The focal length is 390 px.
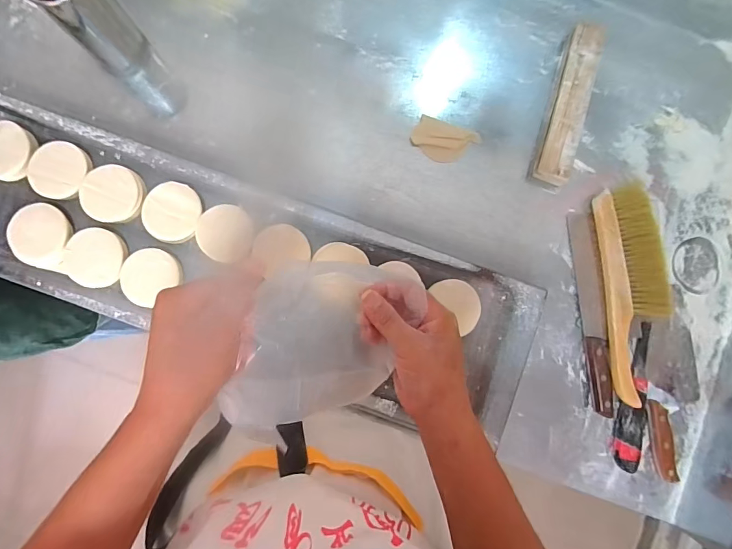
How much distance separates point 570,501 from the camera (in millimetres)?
1604

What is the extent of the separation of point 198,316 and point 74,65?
0.622 metres

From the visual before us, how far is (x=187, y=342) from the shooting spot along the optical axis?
0.303m

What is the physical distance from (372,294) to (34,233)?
0.549 metres

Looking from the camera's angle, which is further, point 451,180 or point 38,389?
point 38,389

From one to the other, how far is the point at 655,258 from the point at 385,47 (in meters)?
0.561

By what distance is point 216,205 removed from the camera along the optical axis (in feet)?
2.002

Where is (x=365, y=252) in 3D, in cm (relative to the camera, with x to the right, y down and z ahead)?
(-0.1, -3.5, 61.5)

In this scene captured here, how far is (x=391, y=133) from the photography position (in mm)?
651

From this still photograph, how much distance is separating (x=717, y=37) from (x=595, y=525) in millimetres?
1713

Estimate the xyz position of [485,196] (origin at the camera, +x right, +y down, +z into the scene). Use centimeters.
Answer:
(19.8, -12.9, 64.7)

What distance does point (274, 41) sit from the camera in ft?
2.191

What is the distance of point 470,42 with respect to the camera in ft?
2.230

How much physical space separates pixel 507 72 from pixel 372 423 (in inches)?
24.64

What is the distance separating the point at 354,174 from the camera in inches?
25.25

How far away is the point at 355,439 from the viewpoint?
0.543 meters

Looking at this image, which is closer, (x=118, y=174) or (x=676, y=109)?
(x=118, y=174)

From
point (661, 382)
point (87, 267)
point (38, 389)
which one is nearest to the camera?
point (87, 267)

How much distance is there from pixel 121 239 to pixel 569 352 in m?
0.740

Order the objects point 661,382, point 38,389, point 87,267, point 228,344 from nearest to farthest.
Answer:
point 228,344
point 87,267
point 661,382
point 38,389

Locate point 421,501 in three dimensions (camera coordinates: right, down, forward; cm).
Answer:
(6.5, 26.7, 45.9)

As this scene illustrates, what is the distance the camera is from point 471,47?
0.679 m

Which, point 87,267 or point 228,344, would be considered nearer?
point 228,344
